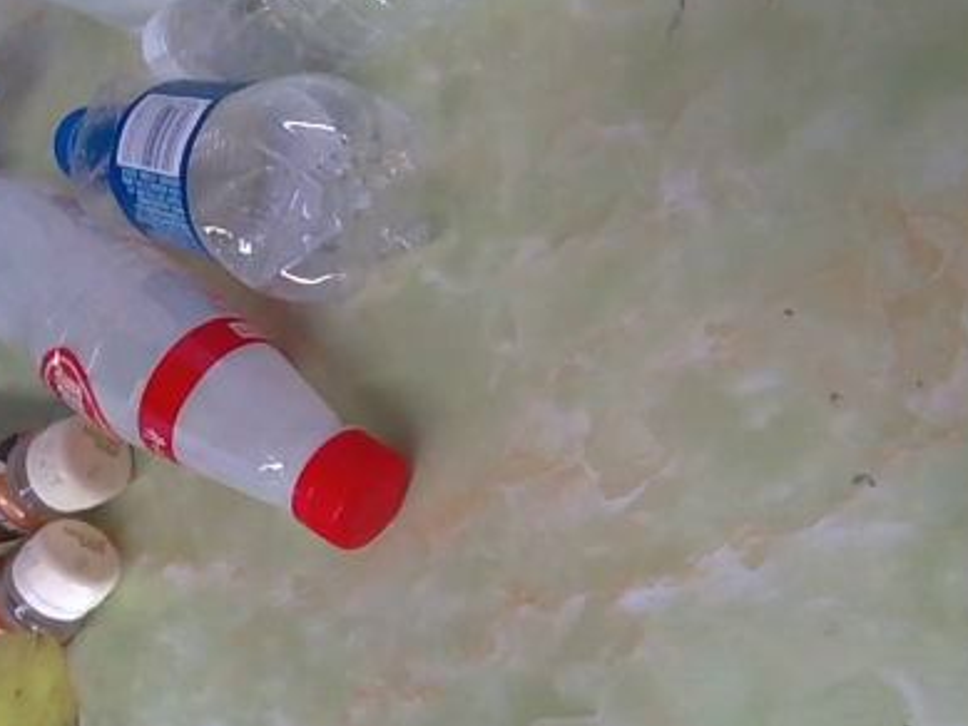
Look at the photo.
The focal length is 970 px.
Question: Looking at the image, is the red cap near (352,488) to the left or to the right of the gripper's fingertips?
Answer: left

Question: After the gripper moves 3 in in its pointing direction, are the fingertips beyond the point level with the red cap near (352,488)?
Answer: no

